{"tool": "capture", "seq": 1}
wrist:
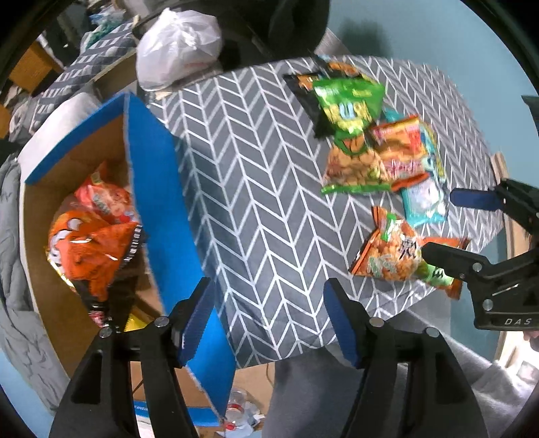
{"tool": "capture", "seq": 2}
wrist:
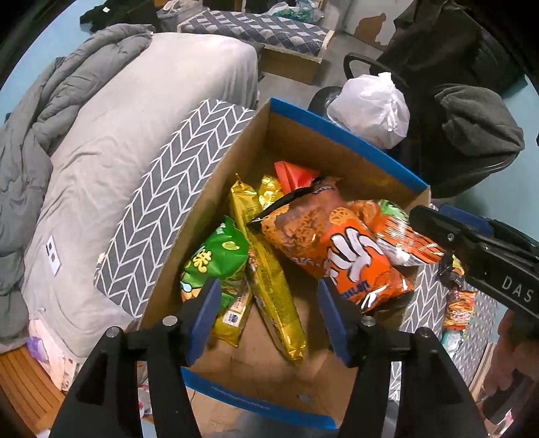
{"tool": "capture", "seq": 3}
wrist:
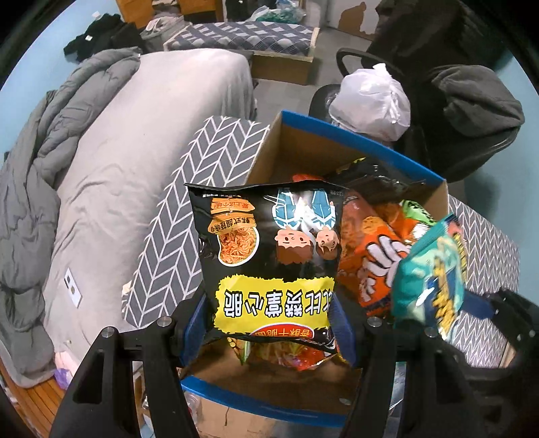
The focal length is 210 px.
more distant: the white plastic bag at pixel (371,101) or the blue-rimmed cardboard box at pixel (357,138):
the white plastic bag
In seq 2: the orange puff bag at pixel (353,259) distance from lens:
15.1 centimetres
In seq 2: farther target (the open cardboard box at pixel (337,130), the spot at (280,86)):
the spot at (280,86)
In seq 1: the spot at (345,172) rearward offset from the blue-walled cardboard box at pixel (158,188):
4.2 centimetres
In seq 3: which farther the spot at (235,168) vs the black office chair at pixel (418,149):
the black office chair at pixel (418,149)
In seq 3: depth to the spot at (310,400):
16.7 centimetres
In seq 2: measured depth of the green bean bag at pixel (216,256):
18.7 centimetres
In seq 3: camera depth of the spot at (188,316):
7.6 centimetres
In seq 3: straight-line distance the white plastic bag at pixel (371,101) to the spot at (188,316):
61.9 centimetres
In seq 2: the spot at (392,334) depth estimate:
6.8 centimetres
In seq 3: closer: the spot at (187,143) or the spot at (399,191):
the spot at (399,191)
